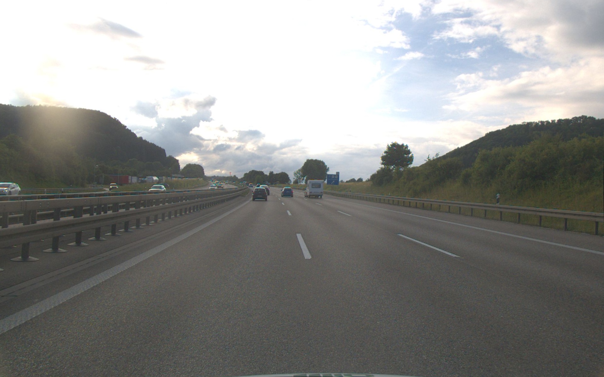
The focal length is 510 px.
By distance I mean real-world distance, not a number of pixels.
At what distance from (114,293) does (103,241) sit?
6.77m

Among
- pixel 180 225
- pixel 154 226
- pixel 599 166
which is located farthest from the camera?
pixel 599 166

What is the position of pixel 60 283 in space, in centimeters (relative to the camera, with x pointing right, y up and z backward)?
(-386, -146, -796)

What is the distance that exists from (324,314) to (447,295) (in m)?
2.18

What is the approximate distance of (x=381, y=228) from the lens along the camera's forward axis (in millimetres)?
19410

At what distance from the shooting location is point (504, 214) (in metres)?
28.4

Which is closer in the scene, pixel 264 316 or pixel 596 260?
pixel 264 316

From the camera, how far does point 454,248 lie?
12907mm

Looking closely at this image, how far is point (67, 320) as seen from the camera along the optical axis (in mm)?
5716

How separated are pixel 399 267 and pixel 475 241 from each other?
5736 millimetres

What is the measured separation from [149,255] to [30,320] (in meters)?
5.49

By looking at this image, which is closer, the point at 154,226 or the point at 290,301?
the point at 290,301

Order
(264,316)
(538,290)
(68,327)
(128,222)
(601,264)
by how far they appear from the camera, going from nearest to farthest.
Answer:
1. (68,327)
2. (264,316)
3. (538,290)
4. (601,264)
5. (128,222)

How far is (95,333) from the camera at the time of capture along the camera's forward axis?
207 inches

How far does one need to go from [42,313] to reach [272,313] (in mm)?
2757

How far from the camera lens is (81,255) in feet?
35.0

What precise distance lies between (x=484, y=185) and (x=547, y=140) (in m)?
7.19

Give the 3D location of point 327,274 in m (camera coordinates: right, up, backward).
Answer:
(0.36, -1.50, -8.97)

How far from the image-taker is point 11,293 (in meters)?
7.22

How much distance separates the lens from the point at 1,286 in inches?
299

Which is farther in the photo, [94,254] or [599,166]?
[599,166]

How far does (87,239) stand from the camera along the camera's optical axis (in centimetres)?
1373

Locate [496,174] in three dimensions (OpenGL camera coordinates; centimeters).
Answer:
(1566, 85, -4205)
